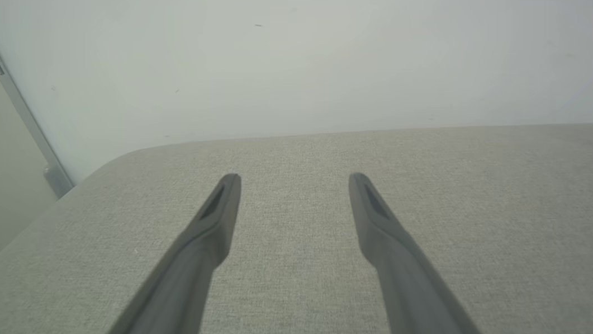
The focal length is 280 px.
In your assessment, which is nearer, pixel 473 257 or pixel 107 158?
pixel 473 257

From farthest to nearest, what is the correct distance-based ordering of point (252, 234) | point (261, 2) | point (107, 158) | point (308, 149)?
point (107, 158) > point (261, 2) > point (308, 149) > point (252, 234)

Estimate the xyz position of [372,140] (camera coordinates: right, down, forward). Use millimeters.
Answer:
(117, -41, 419)

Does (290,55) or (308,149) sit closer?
(308,149)

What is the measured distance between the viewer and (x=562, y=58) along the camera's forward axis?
0.54 metres

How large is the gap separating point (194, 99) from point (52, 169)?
0.47 metres

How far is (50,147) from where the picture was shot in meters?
0.73

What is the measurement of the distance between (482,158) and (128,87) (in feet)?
2.34

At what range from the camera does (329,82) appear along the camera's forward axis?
0.60 metres

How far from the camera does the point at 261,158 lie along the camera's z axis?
1.307 ft

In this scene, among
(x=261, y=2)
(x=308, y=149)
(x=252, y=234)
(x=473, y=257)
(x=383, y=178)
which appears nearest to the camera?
(x=473, y=257)

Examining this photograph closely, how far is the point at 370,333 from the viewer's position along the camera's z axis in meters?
0.18

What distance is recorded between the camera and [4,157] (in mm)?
617

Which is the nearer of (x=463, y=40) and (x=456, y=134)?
(x=456, y=134)

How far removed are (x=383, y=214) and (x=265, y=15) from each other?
1.840ft

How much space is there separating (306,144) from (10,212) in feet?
2.42

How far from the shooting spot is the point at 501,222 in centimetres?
24.3

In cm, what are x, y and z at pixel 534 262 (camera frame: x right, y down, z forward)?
(18.9, 7.6, 20.6)

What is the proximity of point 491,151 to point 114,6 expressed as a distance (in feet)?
2.38

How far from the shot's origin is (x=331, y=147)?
1.333 feet

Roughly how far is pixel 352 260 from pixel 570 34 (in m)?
0.69

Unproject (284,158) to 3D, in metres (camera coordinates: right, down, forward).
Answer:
(-0.017, -0.013, 0.390)

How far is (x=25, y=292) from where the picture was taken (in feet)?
0.79
